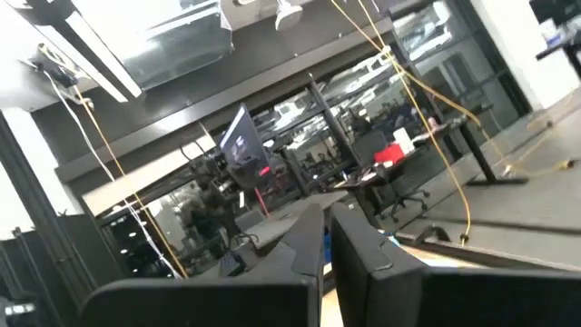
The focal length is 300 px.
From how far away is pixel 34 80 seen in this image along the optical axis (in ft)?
8.278

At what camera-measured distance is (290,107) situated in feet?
12.126

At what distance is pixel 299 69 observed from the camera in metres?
3.628

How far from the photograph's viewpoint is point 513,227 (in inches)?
85.45

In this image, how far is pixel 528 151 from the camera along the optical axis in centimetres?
327.5

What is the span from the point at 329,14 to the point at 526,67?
2743mm

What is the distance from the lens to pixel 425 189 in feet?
12.656

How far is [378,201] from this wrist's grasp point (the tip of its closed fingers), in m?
3.799

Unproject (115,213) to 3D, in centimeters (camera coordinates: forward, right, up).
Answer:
(314.0, -192.9, -51.8)

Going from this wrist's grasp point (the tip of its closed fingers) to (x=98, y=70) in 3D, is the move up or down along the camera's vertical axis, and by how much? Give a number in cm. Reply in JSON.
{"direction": "up", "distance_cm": 61.8}

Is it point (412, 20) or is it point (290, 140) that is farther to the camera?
point (412, 20)

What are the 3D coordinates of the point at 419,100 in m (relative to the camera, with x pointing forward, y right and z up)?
(3.924, 1.647, 0.854)

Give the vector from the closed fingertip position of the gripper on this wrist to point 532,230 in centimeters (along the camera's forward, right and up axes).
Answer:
(191.0, 161.9, -43.4)

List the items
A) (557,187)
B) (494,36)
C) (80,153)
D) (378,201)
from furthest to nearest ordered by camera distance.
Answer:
1. (494,36)
2. (378,201)
3. (80,153)
4. (557,187)

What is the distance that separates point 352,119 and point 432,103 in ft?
3.537

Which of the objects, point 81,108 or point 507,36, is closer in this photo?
point 81,108

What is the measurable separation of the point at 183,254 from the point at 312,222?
367.4 cm

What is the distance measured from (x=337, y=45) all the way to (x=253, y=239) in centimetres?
329.3

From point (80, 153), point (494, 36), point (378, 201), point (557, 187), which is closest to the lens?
point (557, 187)

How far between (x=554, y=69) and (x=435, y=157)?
196.5cm

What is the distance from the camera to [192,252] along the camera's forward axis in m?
3.395

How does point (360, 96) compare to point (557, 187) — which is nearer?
point (557, 187)

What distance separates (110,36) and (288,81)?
190.3 cm

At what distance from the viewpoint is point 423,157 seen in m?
3.954

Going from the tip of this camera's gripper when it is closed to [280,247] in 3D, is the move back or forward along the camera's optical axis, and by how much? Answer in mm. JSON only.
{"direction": "back", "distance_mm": 38}

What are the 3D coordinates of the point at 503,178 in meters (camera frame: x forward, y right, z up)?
(2.982, 2.107, -0.141)

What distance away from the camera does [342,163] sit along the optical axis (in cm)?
372.7
